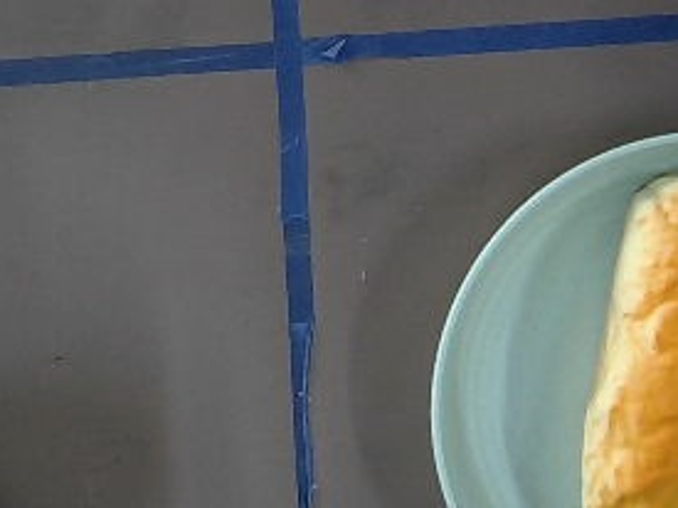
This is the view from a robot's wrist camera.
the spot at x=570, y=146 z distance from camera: 43.8 centimeters
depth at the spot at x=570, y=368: 44.1 centimeters
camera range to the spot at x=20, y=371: 43.0 centimeters
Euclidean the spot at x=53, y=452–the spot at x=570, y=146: 22.6 centimeters
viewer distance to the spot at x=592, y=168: 42.0 centimeters
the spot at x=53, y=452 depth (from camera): 43.4 centimeters
